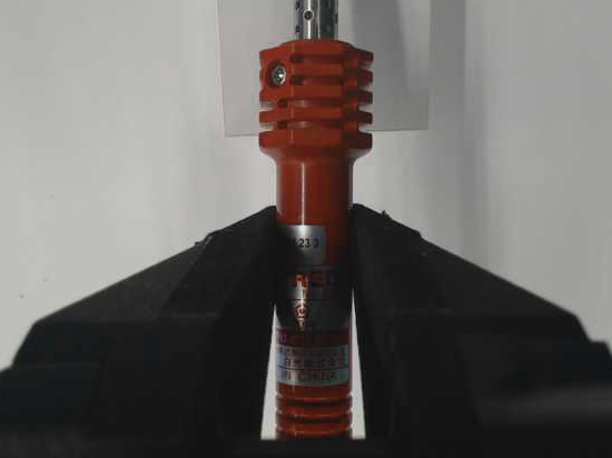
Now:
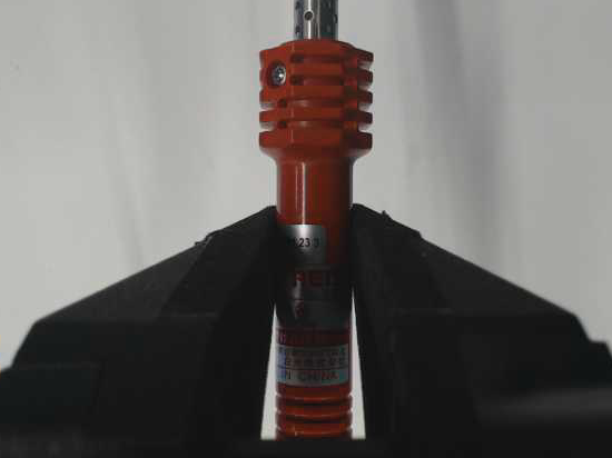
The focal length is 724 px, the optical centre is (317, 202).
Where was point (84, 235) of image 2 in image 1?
hidden
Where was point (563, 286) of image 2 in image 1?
out of view
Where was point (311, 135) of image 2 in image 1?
moved
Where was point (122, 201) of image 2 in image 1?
hidden
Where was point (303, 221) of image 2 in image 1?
moved
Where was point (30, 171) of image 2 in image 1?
hidden
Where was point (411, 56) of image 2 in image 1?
hidden
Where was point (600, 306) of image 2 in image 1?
out of view
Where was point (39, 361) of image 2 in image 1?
on the gripper
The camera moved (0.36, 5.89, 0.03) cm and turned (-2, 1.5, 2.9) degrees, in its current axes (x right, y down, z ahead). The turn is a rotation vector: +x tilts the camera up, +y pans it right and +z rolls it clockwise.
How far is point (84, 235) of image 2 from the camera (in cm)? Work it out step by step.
Same point in image 1: hidden, so can't triangulate
Depth by eye ≈ 23.1 cm
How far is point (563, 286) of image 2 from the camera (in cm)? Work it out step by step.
Same point in image 1: out of view, so can't triangulate
Depth by eye ≈ 24.9 cm
